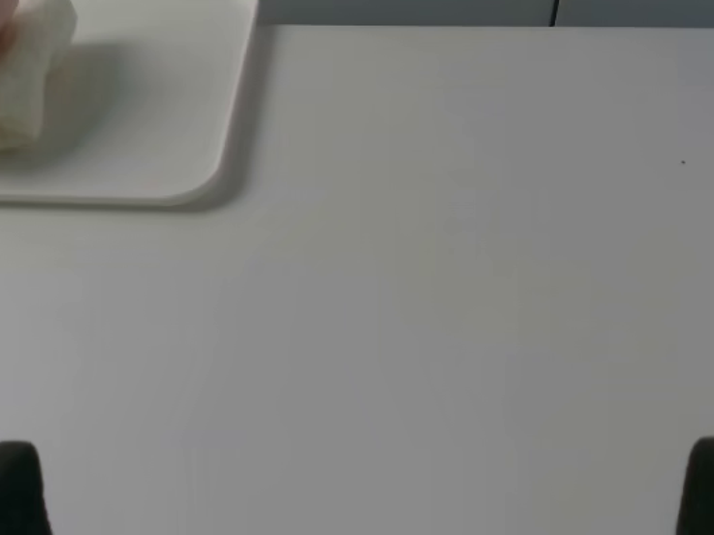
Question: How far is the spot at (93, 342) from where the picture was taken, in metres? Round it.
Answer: 0.45 metres

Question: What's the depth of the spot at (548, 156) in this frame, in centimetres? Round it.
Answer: 55 centimetres

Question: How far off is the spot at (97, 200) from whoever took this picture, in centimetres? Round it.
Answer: 52 centimetres

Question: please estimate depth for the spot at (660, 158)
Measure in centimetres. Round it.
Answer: 54 centimetres

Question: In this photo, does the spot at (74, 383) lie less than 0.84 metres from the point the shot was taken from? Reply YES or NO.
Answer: YES

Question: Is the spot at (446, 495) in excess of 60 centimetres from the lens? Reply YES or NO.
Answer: NO

